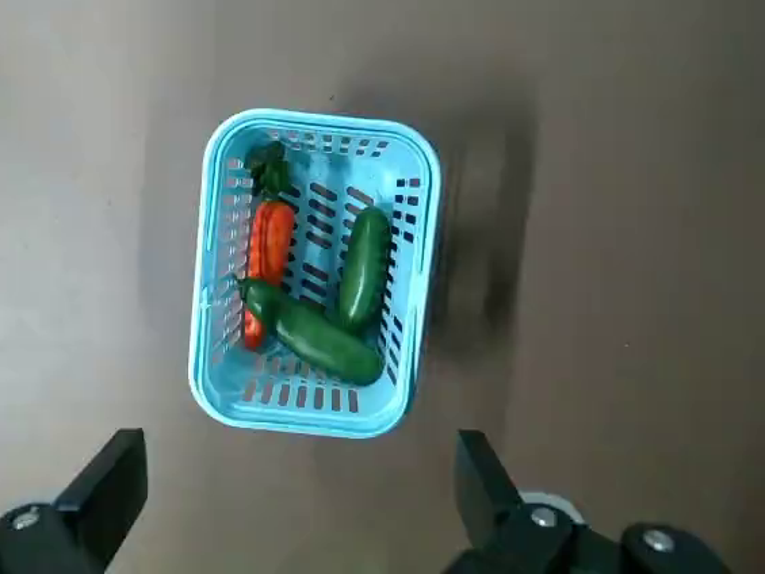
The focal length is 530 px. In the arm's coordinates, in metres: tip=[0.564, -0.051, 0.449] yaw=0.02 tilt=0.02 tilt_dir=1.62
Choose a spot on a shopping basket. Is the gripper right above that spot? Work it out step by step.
Shopping basket: at (305, 271)
Spot straight below the gripper: (327, 261)
Error right in the image ≈ -0.026 m
Error up in the image ≈ -0.011 m
Image right, in the arm's axes = (cos(yaw), sin(yaw)) = (cos(0.02), sin(0.02)) = (1.000, 0.020)
Image up, in the arm's axes = (-sin(yaw), cos(yaw)) = (-0.020, 1.000)
Move = error right × image right + error up × image up = -0.026 × (1.000, 0.020) + (-0.011) × (-0.020, 1.000) = (-0.026, -0.012) m
Goal = tip + move = (0.564, -0.051) + (-0.026, -0.012) = (0.538, -0.063) m
Length of the move = √((-0.026)² + (-0.012)²) = 0.029 m
Lined up (within 0.02 m)? 0.029 ≥ 0.02, so no
